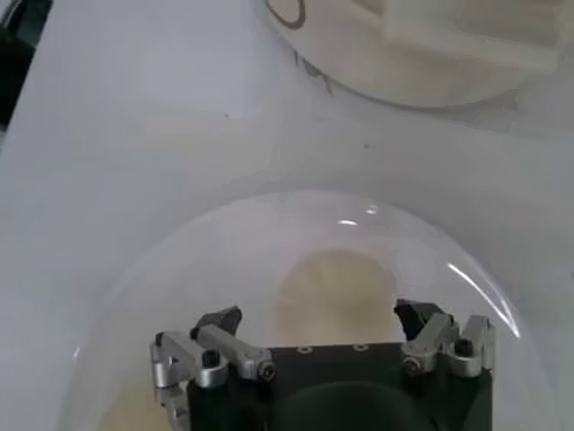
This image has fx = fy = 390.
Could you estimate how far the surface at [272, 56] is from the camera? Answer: The camera is 0.315 metres from the surface at [272, 56].
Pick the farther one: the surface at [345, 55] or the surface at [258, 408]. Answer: The surface at [345, 55], by depth.
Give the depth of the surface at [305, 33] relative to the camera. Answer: Roughly 0.277 metres from the viewpoint.
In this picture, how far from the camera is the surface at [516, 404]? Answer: Maybe 0.263 metres.
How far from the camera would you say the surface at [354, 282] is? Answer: About 0.271 metres from the camera.
